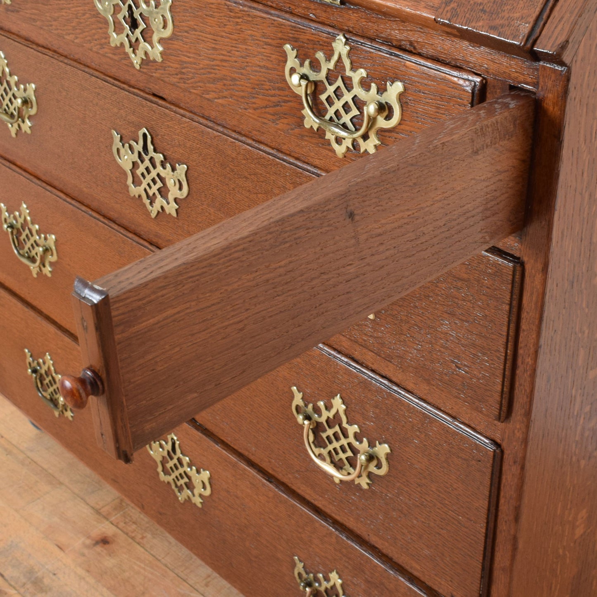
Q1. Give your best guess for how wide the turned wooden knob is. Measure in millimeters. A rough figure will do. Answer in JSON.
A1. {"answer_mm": 22}

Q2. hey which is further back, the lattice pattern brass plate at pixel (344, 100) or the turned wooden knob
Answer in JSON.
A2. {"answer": "lattice pattern brass plate"}

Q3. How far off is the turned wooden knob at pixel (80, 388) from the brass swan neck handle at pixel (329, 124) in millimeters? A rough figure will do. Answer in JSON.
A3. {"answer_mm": 291}

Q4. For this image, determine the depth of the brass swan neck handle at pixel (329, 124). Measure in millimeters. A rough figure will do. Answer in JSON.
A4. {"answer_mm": 863}

